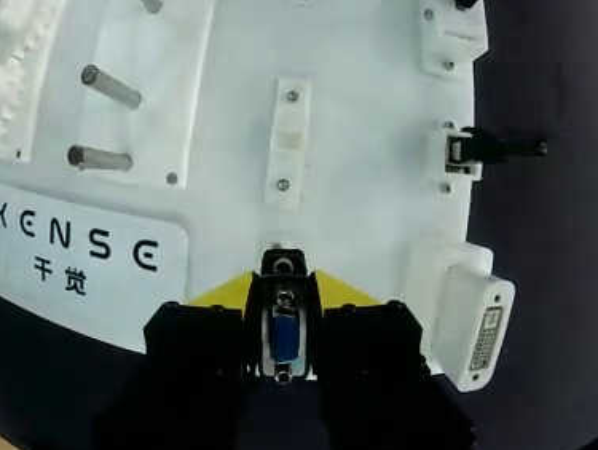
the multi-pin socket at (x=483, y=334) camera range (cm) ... 10
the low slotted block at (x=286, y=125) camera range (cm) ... 15
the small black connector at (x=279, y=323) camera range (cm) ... 10
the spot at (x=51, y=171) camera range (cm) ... 15
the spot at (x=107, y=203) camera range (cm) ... 15
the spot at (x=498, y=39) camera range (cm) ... 15
